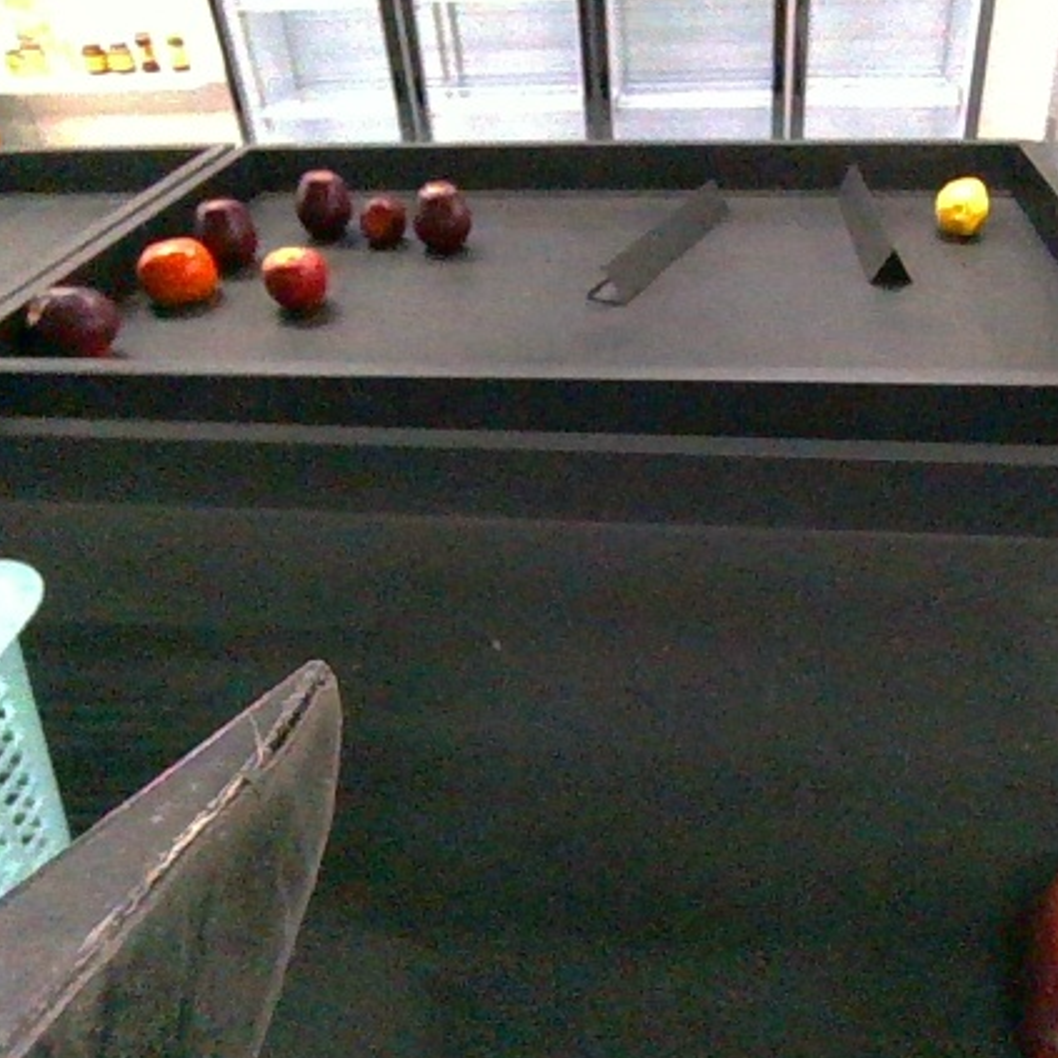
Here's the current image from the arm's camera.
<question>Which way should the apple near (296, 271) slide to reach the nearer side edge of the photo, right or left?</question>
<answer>left</answer>
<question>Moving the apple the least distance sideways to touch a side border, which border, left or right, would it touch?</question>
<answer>left</answer>
